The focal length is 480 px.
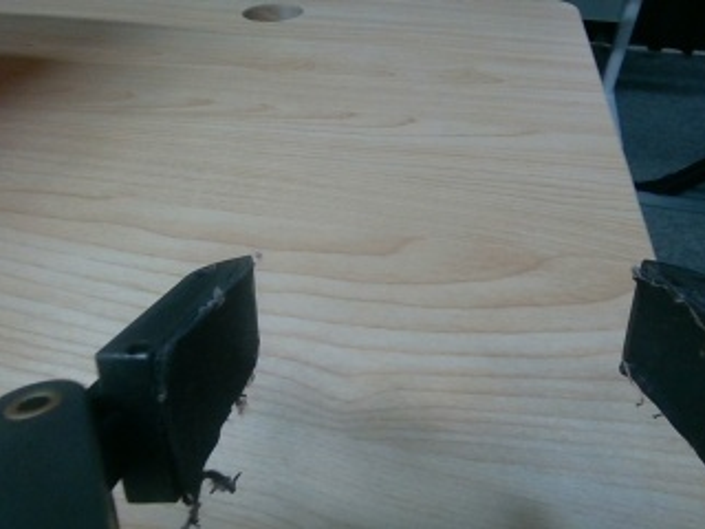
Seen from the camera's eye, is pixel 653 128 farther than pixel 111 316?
Yes

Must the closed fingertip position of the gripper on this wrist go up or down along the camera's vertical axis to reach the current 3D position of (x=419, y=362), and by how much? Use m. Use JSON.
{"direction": "down", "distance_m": 0.024}

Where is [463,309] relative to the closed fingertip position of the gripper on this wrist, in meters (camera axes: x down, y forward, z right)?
(0.009, 0.050, 0.020)

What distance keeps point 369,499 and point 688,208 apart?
1.32 meters

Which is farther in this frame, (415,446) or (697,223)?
(697,223)

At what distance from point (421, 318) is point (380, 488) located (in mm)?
57

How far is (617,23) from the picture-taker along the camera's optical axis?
147.1cm

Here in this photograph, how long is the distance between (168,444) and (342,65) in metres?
0.29

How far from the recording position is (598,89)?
0.924 ft

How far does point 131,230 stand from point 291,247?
67mm

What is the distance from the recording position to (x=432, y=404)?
13.7 cm

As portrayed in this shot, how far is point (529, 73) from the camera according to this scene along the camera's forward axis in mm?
300

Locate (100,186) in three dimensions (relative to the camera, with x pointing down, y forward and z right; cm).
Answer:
(-3.5, 22.4, -11.2)

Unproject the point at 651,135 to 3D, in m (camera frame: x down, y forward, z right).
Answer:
(-0.385, 1.348, 0.889)

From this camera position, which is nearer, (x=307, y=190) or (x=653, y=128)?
(x=307, y=190)

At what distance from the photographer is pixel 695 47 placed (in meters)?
1.62

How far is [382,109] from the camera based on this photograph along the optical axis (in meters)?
0.27

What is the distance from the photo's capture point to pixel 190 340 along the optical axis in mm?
72

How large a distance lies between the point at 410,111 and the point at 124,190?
0.15 meters

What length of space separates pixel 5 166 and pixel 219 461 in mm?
195

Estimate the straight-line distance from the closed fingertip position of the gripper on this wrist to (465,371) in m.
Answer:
0.04

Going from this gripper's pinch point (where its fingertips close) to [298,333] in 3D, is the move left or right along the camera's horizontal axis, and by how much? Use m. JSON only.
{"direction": "left", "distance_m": 0.036}

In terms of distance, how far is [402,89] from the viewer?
11.33 inches

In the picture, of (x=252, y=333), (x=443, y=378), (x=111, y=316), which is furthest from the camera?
(x=111, y=316)

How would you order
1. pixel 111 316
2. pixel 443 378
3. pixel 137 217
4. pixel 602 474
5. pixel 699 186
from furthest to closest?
pixel 699 186, pixel 137 217, pixel 111 316, pixel 443 378, pixel 602 474

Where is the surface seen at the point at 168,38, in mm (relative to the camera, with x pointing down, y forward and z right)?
(-165, 359, -133)

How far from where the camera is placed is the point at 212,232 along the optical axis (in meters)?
0.20
